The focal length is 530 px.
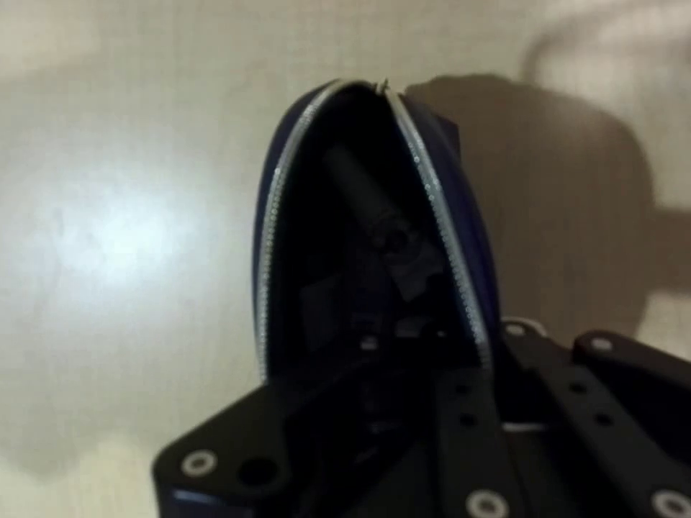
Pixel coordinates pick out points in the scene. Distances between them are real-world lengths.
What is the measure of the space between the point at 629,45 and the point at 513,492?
0.232 meters

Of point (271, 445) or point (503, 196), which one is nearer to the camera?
point (271, 445)

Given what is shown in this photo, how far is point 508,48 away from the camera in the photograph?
0.240 metres

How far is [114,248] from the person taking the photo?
10.84 inches

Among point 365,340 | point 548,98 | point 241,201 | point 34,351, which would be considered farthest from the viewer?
point 34,351

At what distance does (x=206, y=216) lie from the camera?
267 millimetres

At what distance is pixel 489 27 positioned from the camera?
9.46 inches

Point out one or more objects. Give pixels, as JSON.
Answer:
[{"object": "bag", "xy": [467, 209]}]

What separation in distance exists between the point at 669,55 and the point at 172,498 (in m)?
0.263

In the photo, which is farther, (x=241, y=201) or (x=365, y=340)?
(x=241, y=201)

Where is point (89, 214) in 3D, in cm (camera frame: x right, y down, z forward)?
(-13.1, -2.3, 27.4)

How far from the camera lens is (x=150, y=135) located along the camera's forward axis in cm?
26.5

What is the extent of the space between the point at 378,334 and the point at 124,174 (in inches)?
7.76

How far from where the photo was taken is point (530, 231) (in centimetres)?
25.1

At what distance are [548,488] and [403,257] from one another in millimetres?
71

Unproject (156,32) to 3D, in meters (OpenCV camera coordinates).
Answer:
(-0.091, -0.109, 0.258)

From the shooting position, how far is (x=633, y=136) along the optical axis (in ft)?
0.786

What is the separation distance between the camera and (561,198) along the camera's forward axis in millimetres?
247
